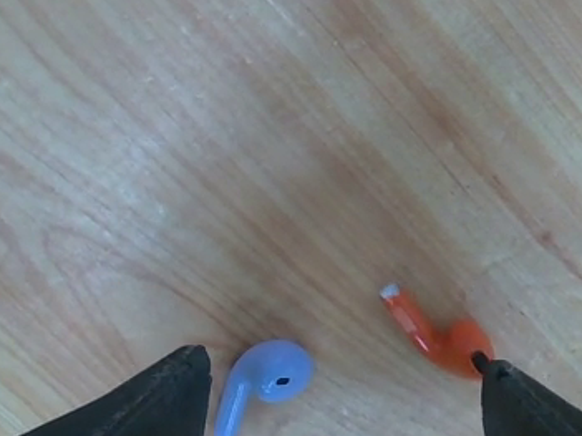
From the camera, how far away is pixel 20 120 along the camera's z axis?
0.154m

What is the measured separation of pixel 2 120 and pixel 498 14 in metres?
0.114

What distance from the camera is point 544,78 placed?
149 millimetres

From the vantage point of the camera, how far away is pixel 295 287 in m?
0.159

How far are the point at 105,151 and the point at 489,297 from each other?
9.8 centimetres

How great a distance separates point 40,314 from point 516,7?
133mm

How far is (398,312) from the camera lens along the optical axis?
0.156m

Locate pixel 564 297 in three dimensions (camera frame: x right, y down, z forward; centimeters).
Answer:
(6.9, 2.0, 15.8)

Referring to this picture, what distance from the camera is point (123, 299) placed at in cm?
16.1

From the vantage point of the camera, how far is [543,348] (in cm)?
16.0

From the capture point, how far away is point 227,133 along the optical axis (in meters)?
0.153

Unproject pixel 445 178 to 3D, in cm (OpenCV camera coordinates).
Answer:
(3.7, -0.9, 15.3)

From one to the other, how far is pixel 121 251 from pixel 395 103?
0.240ft

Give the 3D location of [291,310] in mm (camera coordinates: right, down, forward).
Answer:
(0, 23, 160)

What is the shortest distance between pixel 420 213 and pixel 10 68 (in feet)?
0.322

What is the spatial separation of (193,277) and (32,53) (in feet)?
0.199

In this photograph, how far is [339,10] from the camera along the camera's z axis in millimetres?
148

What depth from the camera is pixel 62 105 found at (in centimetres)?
15.3
